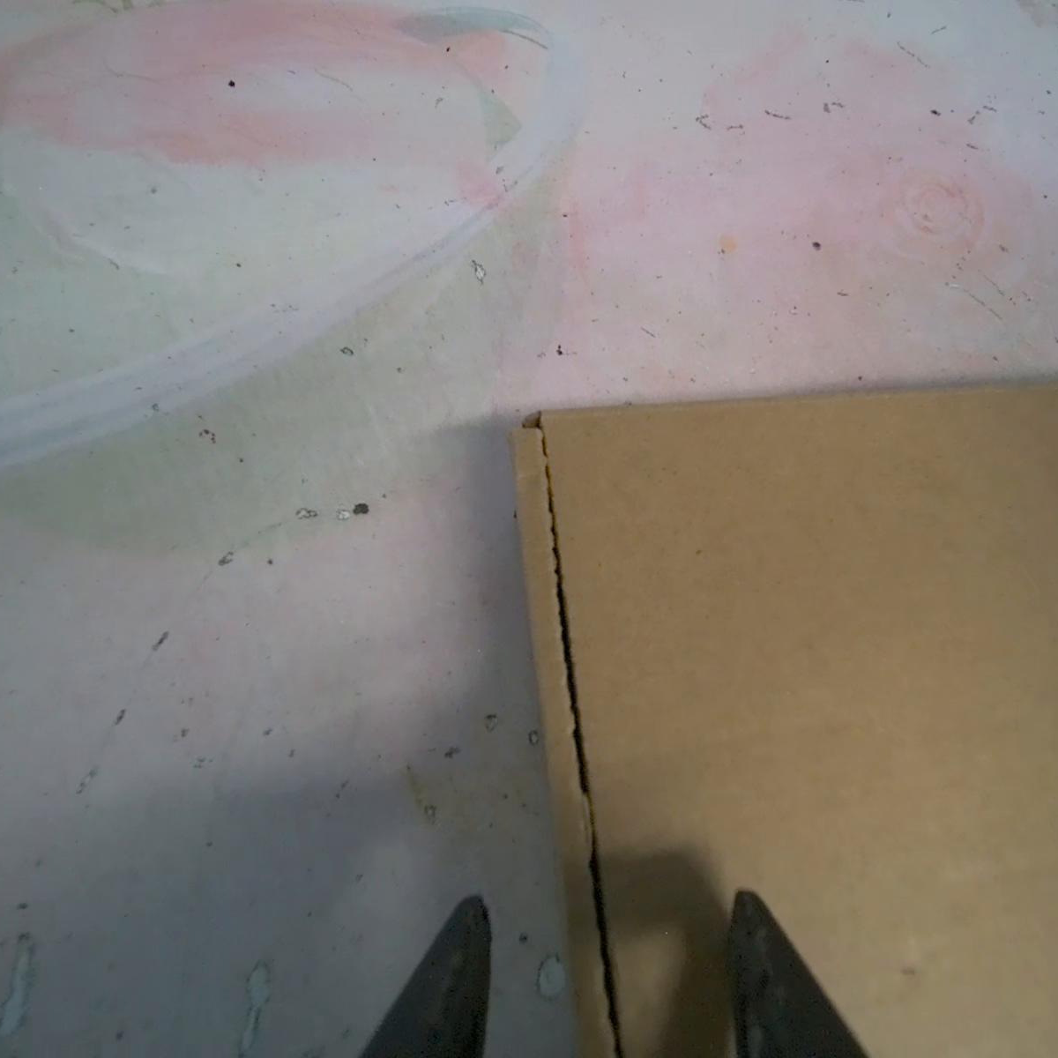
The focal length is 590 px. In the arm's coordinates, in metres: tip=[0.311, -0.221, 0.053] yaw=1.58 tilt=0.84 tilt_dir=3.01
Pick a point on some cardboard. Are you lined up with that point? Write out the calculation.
Cardboard: at (980, 674)
Going straight down, the gripper lands at: (593, 919)
Offset right in the image ≈ 0.080 m
Offset up in the image ≈ 0.039 m
Image right, in the arm's axes = (cos(yaw), sin(yaw)) = (cos(1.58), sin(1.58)) = (-0.009, 1.000)
Image up, in the arm's axes = (-sin(yaw), cos(yaw)) = (-1.000, -0.009)
Move = offset right × image right + offset up × image up = 0.080 × (-0.009, 1.000) + 0.039 × (-1.000, -0.009) = (-0.040, 0.080) m
New position = tip + move = (0.311, -0.221) + (-0.040, 0.080) = (0.271, -0.141) m
Length of the move = √((-0.040)² + 0.080²) = 0.089 m
Lined up (within 0.02 m)? 0.089 ≥ 0.02, so no
